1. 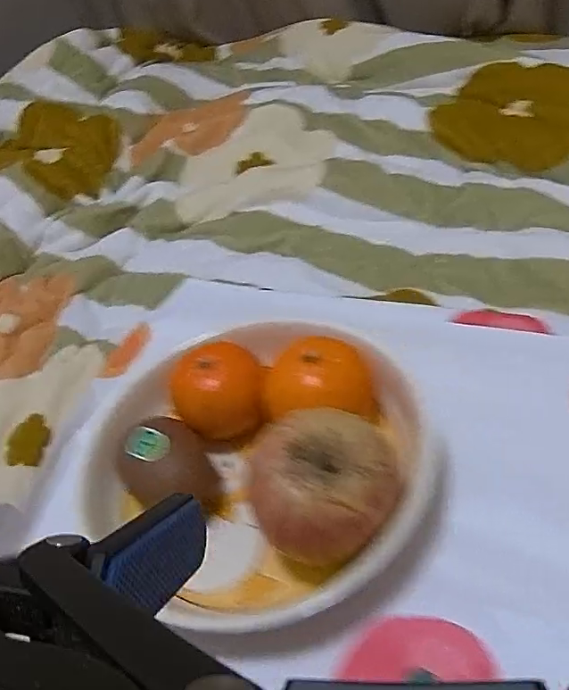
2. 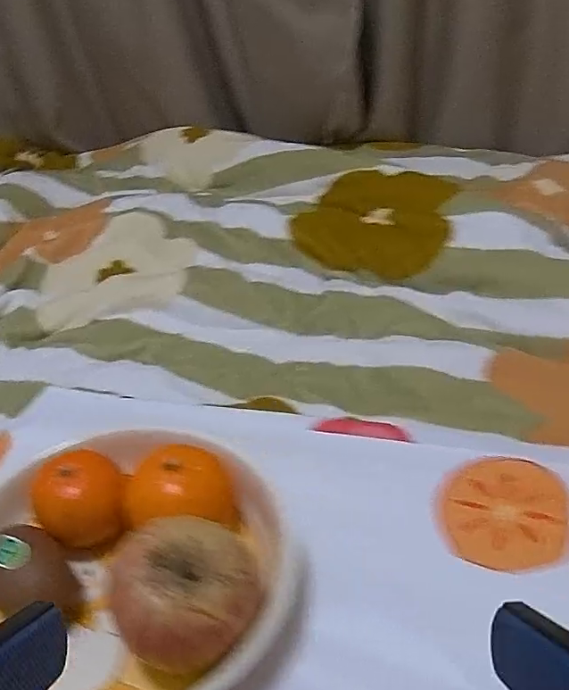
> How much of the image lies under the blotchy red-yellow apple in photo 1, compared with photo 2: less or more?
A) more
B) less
A
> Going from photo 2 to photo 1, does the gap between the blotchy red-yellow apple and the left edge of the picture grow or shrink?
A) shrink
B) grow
B
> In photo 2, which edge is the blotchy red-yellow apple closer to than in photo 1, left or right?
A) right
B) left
B
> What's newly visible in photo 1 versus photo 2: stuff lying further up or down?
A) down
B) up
A
